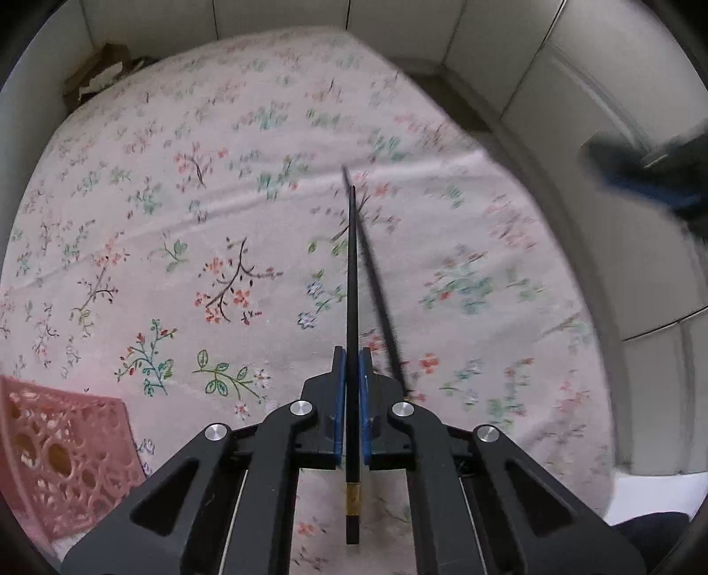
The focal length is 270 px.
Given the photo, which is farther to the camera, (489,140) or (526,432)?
(489,140)

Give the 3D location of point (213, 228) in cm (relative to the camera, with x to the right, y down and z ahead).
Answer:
(-9.2, -4.0, 15.9)

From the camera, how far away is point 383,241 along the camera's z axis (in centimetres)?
16.7

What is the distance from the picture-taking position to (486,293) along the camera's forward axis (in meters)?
0.16

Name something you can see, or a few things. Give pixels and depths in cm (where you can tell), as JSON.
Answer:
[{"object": "floral tablecloth", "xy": [186, 230], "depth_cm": 15.6}, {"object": "black chopstick", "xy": [352, 283], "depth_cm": 14.3}, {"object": "pink perforated basket", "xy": [58, 456]}]

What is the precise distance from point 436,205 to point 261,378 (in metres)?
0.16

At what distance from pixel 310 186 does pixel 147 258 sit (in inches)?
4.93

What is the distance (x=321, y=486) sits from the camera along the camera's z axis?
114 millimetres

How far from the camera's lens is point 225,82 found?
0.718 ft

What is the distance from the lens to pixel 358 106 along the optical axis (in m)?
0.22

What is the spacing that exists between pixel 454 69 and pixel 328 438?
1.14 meters

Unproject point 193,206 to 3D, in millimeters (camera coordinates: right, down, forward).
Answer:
(-114, -59, 163)

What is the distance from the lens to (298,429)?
0.07m

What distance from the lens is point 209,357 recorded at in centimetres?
13.1

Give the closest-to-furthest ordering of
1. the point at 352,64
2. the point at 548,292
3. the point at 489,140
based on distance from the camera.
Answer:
1. the point at 548,292
2. the point at 352,64
3. the point at 489,140

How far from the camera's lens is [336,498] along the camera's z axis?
0.11 meters

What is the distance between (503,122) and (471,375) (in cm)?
85.9

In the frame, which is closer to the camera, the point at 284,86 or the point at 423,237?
the point at 423,237
